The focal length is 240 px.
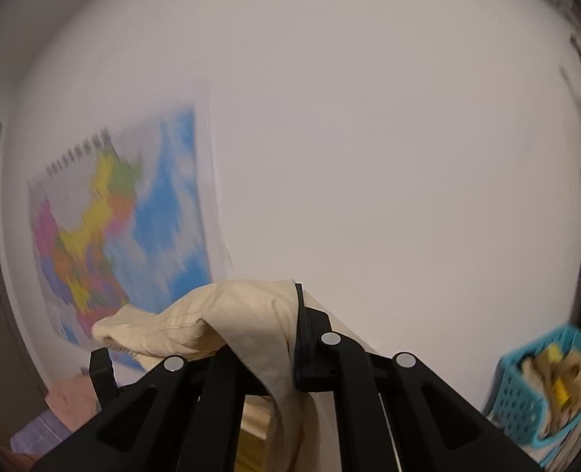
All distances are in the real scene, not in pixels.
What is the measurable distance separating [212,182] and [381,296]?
0.360 metres

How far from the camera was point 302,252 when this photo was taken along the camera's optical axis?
15.83 inches

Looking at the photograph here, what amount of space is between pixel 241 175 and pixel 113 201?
0.306 meters

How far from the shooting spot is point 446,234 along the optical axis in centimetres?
38.6

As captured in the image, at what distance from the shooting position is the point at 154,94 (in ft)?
1.283

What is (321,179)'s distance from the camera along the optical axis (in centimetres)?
38.0

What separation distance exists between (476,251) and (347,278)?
0.280m

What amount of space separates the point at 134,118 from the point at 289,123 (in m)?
0.339

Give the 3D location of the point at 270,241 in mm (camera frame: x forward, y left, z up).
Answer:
(401, 32, -9)

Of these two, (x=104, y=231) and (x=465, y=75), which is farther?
(x=104, y=231)

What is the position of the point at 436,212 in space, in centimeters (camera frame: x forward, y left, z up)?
(37.9, -26.2, 4.2)

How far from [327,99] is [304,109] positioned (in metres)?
0.045

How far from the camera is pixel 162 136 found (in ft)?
1.303

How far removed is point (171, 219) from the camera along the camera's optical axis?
415 mm

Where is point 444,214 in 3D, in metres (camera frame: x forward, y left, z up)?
(0.379, -0.280, 0.039)

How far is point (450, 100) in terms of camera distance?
0.337 metres

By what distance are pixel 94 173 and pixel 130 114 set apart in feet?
0.538

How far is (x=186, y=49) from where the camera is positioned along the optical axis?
0.375 meters

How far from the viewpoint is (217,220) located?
1.332 ft
